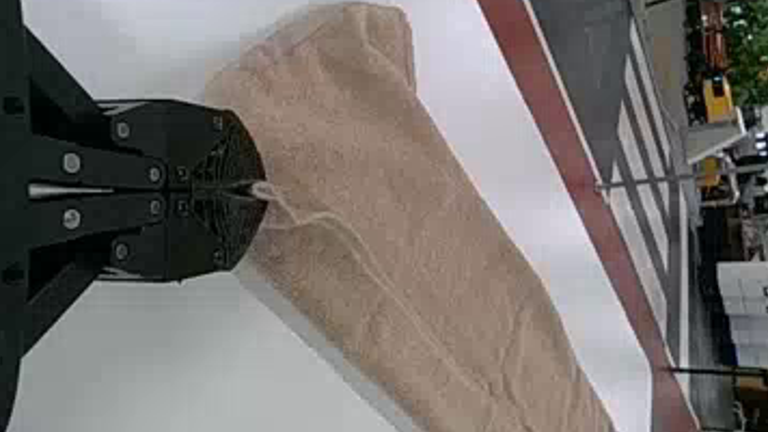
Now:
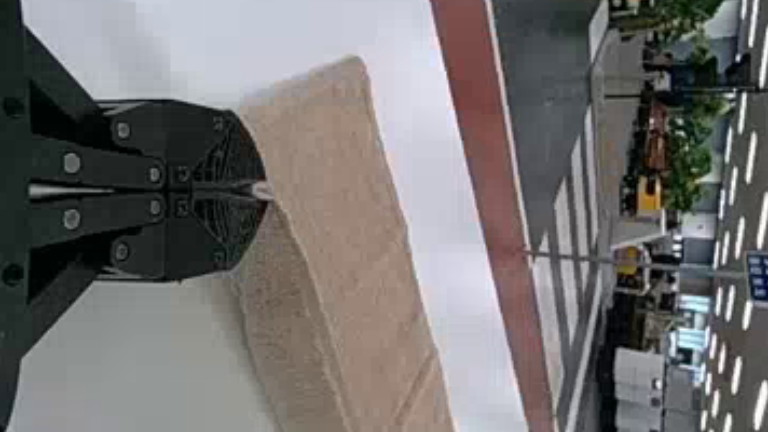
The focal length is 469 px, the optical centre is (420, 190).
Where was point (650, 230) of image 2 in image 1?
[727, 133]
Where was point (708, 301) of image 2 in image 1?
out of view
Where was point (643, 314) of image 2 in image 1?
[739, 223]
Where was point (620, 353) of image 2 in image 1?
[721, 268]
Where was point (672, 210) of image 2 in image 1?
[747, 107]
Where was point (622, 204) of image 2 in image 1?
[689, 114]
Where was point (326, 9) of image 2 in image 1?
out of view
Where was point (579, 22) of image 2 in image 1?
out of view
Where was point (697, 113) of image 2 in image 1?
out of view
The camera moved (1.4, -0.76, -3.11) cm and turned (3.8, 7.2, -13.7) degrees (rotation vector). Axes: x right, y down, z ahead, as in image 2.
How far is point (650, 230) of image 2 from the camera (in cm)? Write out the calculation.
Match in image 1: (727, 133)
Lens distortion: small
Corrected for the turn = (727, 133) rotated by (-3.8, -7.2, 13.7) degrees = (650, 229)
Shift in y = 229 - 230 = -1 px, too small to triangulate
Estimated depth ~ 727.0 cm
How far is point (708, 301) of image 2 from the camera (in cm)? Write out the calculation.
Match in image 1: out of view, so can't triangulate
Estimated depth ~ 1223.8 cm
